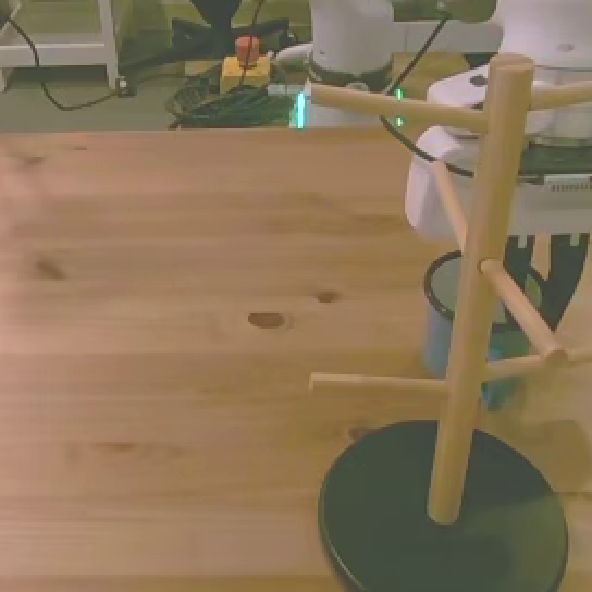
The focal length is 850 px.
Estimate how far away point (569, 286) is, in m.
0.622
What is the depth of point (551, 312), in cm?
62.9
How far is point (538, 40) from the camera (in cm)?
54.3
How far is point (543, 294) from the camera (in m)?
0.643
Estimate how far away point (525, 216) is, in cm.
59.3
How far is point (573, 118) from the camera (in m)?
0.545
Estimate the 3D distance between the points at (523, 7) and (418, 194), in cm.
13.9
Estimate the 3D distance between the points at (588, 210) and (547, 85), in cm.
10.7
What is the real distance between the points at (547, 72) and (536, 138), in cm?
5.1
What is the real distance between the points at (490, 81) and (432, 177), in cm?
7.4
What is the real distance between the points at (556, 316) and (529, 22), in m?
0.223
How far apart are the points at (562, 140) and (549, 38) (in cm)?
7.0
